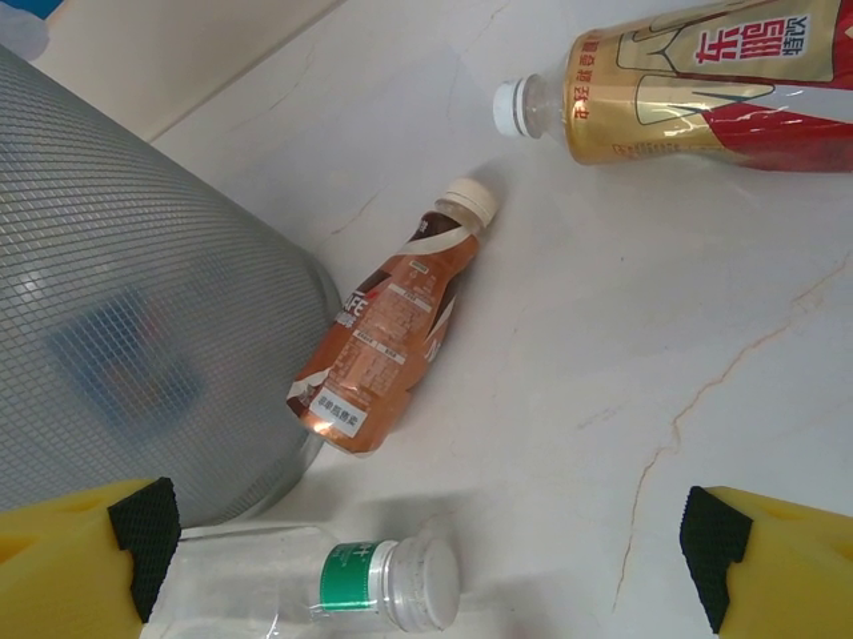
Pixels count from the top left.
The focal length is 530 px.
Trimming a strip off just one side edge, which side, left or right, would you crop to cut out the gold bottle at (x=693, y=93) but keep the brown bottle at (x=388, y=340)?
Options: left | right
right
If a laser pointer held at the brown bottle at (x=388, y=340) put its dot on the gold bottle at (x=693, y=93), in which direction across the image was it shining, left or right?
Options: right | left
right
